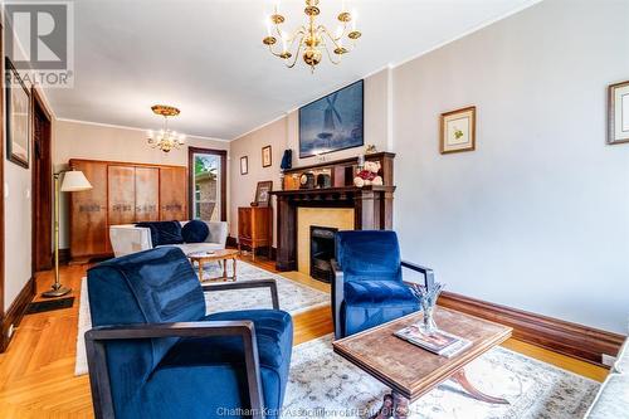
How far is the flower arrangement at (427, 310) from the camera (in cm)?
157.3
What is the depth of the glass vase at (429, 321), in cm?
157.9
